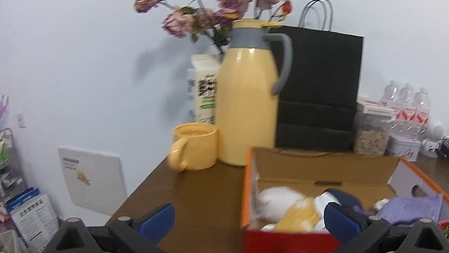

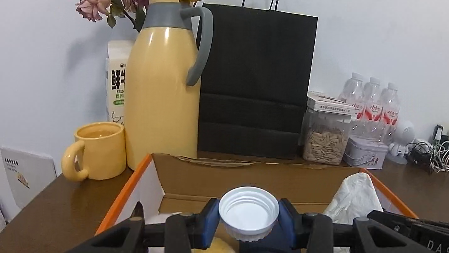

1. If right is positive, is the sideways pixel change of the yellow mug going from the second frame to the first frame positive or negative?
positive
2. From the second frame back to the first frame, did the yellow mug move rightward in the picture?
yes
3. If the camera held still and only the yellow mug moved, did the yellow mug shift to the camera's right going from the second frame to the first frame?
yes
